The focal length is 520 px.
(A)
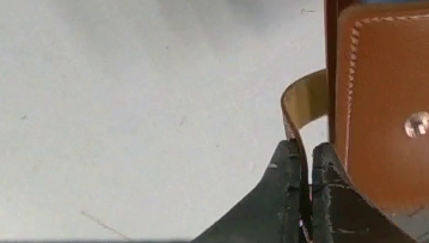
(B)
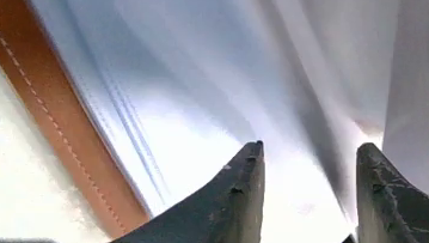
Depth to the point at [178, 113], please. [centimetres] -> 17 centimeters.
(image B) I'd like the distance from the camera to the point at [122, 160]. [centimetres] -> 17 centimeters.
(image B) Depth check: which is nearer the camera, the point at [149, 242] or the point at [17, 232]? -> The point at [149, 242].
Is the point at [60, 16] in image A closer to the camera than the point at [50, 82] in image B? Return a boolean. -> False
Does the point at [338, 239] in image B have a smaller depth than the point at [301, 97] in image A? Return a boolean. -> False
